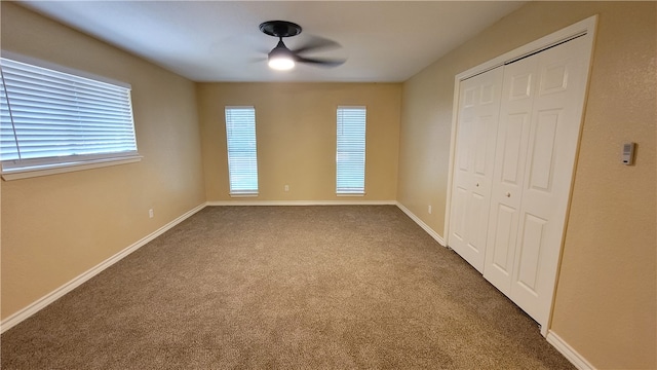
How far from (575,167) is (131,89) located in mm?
4385

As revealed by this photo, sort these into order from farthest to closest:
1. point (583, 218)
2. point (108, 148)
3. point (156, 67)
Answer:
point (156, 67) → point (108, 148) → point (583, 218)

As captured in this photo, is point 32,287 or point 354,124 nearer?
point 32,287

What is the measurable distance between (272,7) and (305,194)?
12.4ft

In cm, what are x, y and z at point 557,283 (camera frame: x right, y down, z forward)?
(155, 66, 180)

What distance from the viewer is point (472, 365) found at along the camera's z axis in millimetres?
1643

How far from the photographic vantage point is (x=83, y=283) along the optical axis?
8.36 ft

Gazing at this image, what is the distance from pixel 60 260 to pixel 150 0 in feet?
7.61

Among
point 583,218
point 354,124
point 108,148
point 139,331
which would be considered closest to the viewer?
point 583,218

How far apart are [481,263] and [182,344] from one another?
2.70m

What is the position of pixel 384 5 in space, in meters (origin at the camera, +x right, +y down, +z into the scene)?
(0.44, -1.40, 2.08)

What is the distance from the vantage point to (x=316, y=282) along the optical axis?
2.60 m

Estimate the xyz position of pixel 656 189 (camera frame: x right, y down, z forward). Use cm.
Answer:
(155, 2, 126)

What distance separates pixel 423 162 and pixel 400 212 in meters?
1.20

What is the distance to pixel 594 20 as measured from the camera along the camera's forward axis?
5.00 feet

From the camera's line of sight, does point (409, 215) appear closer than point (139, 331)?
No

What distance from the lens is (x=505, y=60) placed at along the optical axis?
89.5 inches

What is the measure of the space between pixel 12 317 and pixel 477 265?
13.0 ft

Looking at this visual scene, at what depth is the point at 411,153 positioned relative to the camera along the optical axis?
4.72 metres

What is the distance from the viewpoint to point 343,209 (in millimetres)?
5195

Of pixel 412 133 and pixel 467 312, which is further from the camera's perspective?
pixel 412 133

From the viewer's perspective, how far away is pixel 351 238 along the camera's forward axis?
3684 mm

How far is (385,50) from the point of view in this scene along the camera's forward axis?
318cm
